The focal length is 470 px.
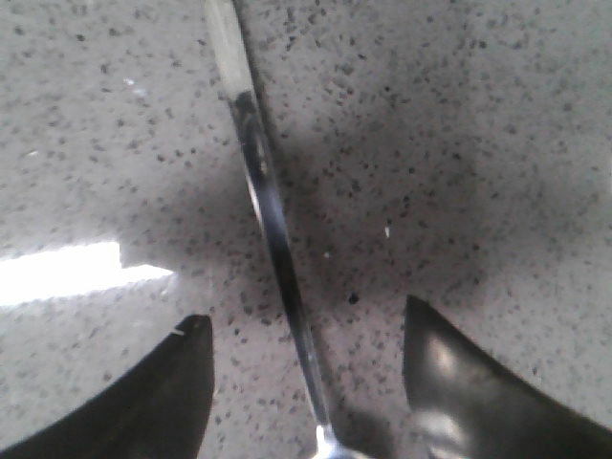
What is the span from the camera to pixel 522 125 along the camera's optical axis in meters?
0.151

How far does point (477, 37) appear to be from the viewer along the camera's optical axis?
0.474 ft

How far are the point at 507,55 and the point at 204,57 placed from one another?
0.302ft

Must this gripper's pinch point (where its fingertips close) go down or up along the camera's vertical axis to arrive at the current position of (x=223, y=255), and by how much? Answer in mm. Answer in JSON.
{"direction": "up", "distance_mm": 20}

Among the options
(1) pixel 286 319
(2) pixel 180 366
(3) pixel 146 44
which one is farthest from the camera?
(1) pixel 286 319

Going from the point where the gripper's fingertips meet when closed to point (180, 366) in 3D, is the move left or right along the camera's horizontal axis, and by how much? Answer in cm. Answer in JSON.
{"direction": "left", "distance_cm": 2.6}

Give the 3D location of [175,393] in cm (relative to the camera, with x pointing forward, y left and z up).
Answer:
(8.7, 2.3, -3.2)

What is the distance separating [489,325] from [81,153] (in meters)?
0.143

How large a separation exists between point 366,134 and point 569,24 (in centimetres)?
7.1

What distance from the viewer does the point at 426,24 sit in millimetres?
142

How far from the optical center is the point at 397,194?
15.1 cm

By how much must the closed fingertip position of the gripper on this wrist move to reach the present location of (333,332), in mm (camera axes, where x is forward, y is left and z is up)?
(42, -7, -6)

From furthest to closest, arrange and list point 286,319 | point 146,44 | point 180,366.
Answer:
point 286,319
point 146,44
point 180,366

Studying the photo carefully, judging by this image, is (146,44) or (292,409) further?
(292,409)

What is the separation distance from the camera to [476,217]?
156mm

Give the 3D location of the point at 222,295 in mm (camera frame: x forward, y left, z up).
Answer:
(152, 26, -25)

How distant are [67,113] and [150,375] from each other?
0.088 metres

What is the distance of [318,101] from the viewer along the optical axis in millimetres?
143

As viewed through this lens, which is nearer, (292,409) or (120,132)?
(120,132)

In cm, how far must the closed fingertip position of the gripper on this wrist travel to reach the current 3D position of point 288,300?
3.8

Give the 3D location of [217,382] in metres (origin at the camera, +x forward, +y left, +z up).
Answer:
(0.158, 0.029, -0.055)

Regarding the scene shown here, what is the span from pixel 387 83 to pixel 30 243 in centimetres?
11.8

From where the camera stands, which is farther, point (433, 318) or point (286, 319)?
point (286, 319)

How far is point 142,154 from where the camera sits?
141 millimetres

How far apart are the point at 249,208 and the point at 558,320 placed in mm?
115

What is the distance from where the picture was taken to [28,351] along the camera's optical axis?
5.85 inches

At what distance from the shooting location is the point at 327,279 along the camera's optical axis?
0.154 m
